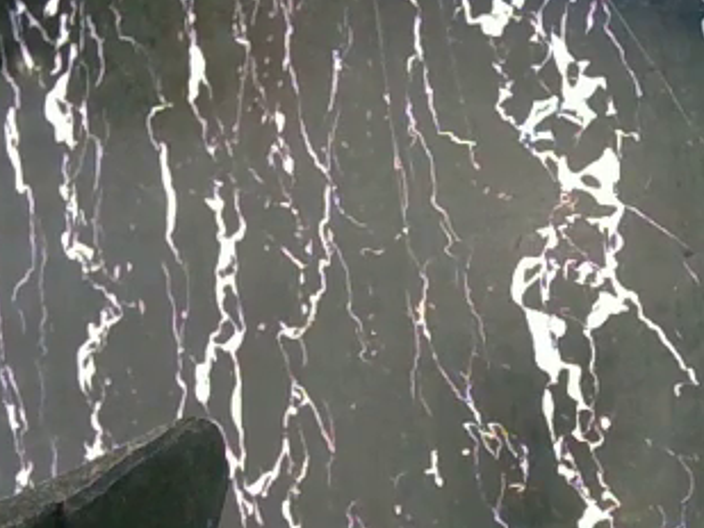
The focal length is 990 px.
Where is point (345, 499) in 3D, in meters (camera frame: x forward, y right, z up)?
(0.476, -0.002, -0.112)

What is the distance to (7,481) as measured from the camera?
0.703 m

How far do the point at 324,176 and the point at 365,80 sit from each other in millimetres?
50

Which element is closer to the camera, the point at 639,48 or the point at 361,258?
the point at 639,48

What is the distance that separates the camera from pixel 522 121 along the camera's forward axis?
400 mm

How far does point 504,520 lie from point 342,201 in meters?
0.165

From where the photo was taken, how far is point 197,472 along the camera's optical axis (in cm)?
14.5

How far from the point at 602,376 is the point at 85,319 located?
13.71 inches

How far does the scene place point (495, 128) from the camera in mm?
410

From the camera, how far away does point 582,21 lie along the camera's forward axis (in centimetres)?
38.0

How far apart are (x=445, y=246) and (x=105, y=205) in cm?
24.6

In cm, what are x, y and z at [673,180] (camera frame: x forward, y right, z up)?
(35.3, 11.9, 3.1)

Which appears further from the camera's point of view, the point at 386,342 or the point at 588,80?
the point at 386,342

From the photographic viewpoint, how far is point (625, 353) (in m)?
0.369

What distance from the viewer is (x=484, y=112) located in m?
0.414

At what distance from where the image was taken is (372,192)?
1.504 ft

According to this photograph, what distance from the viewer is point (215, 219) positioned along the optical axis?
53.6 centimetres

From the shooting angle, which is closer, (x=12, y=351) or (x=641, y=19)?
(x=641, y=19)

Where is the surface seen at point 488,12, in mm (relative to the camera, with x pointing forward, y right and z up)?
(411, 57, 104)

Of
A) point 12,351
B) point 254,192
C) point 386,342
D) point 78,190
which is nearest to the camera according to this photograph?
point 386,342

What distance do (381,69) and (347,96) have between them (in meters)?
0.024

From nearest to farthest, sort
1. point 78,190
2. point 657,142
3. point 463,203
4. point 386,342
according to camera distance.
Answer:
1. point 657,142
2. point 463,203
3. point 386,342
4. point 78,190

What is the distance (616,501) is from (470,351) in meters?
0.091
